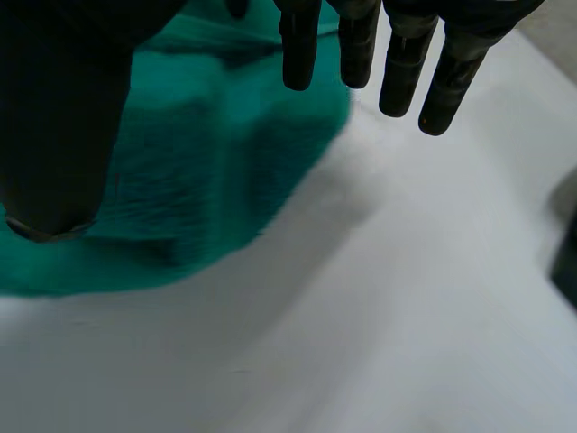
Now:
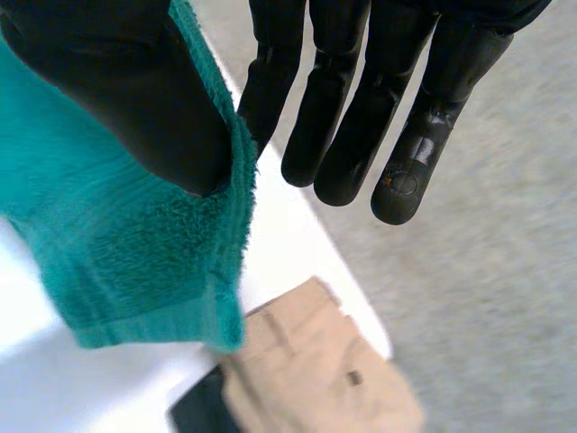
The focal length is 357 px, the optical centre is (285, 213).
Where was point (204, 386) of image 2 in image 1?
[569, 251]
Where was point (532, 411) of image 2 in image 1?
out of view
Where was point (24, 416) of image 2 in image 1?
[426, 273]
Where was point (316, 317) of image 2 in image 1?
out of view
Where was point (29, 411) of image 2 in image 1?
[428, 269]
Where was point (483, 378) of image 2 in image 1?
out of view
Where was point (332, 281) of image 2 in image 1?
out of view
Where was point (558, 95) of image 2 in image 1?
out of view
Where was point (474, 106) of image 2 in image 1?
out of view
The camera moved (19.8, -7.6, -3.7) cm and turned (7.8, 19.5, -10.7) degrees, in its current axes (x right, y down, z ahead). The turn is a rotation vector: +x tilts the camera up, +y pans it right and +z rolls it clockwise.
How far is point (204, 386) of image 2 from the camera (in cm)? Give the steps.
Match in image 1: (569, 251)
Lens distortion: small
With the camera's turn undone = (569, 251) rotated by (-7.8, -19.5, 10.7) degrees = (400, 325)
Shift in x = 400 - 204 = 196 px
Pixels from centre = 400 - 285 = 115 px
Depth = (focal length * move right - pixels from centre * move ahead) / shift = (357 * 19.8 - 115 * (-3.7)) / 196 = (7068.6 - (-425.5)) / 196 = 7494.1 / 196 = 38.2 cm
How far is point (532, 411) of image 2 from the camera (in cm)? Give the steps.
Match in image 1: out of view, so can't triangulate
Depth ≈ 64.4 cm
